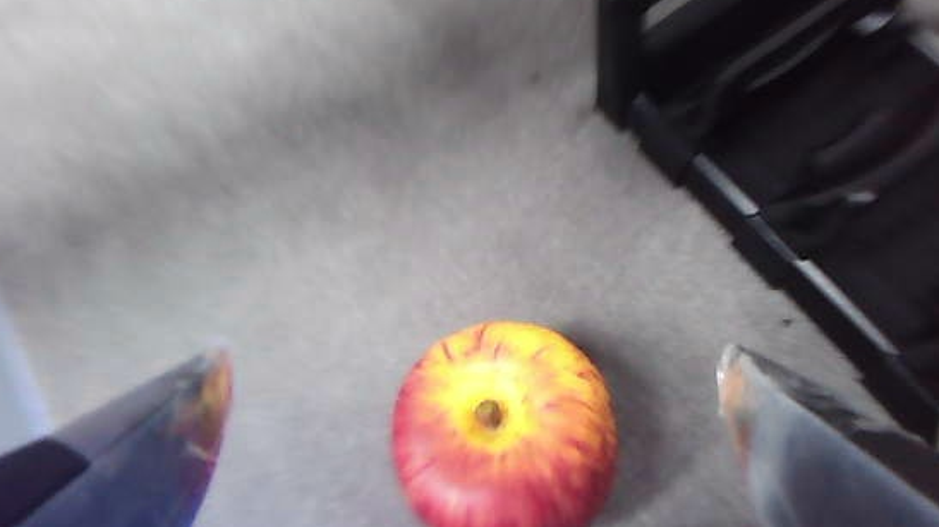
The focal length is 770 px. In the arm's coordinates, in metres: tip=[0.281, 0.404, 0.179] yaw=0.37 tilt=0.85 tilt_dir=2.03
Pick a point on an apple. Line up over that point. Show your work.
Apple: at (502, 433)
Spot straight below the gripper: (509, 462)
Offset right in the picture ≈ -0.002 m
Offset up in the picture ≈ 0.008 m
Picture right, in the arm's axes = (cos(yaw), sin(yaw)) = (cos(0.37), sin(0.37)) = (0.932, 0.362)
Picture up, in the arm's axes = (-sin(yaw), cos(yaw)) = (-0.362, 0.932)
Move = offset right × picture right + offset up × picture up = -0.002 × (0.932, 0.362) + 0.008 × (-0.362, 0.932) = (-0.005, 0.007) m
Target = tip + move = (0.281, 0.404) + (-0.005, 0.007) = (0.276, 0.411) m
Length of the move = √((-0.005)² + 0.007²) = 0.009 m
Lined up already (within 0.02 m)? 0.009 < 0.02, so yes
